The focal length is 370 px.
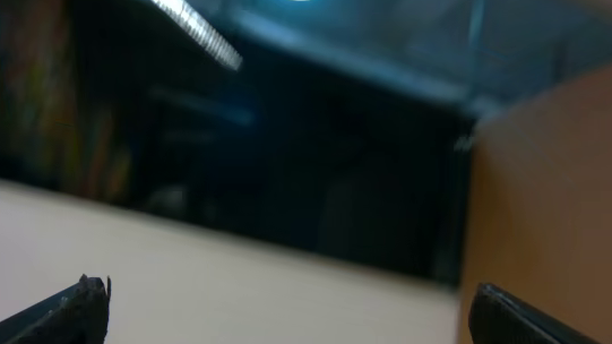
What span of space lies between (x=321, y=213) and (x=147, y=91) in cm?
65.6

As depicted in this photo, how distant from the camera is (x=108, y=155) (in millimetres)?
995

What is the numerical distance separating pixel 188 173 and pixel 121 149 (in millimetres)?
196

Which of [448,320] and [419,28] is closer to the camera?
[448,320]

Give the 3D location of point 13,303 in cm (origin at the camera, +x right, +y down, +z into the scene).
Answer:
(-44.6, 20.0, 52.8)

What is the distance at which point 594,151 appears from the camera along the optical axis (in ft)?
2.202

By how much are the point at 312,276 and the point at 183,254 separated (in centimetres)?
24.6

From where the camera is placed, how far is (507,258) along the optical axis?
748 mm

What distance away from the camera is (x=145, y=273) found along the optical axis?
605 mm

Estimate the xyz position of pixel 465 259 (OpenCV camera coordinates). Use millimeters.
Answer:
(354, 195, 832)

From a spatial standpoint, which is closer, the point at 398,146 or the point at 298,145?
the point at 298,145

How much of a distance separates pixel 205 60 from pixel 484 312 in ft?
3.986

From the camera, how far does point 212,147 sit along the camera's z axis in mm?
1116

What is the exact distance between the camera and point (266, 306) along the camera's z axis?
659mm

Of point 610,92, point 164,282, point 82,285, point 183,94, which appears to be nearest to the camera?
point 82,285

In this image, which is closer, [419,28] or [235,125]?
[419,28]

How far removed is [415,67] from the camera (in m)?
1.118

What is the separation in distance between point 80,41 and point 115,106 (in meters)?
0.230

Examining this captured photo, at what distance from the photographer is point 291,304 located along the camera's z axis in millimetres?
676

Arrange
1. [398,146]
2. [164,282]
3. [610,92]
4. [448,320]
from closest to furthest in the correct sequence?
[164,282]
[610,92]
[448,320]
[398,146]

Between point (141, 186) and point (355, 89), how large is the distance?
2.640 feet

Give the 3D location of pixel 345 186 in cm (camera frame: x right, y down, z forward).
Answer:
(13.0, 4.7, 123.1)

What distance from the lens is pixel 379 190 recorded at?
126.3 centimetres
